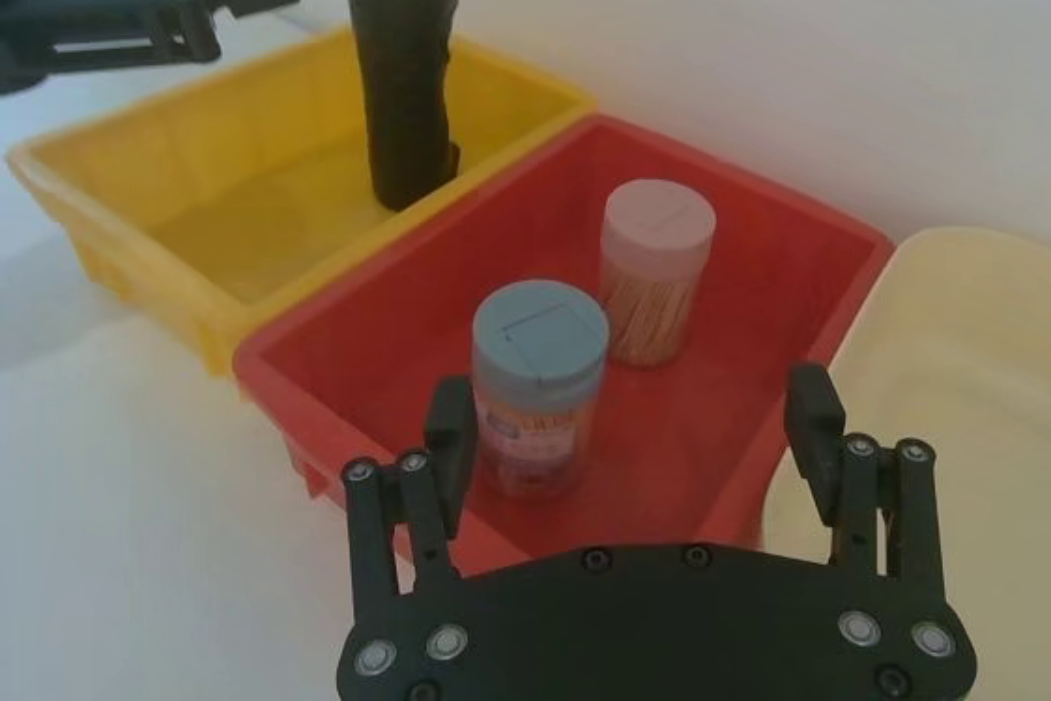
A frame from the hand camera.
Input: In terms of distance to the camera, which is greater: the blue-lidded jar near x=543, y=335 or the pink-lidded jar near x=659, y=223?
Output: the pink-lidded jar
Input: To pick up the pink-lidded jar near x=659, y=223, how wide is it across? Use centimeters.
Output: 4.3 centimeters
Input: What size is the pink-lidded jar near x=659, y=223 along its longest edge? Use centimeters.
Output: 9.0 centimeters
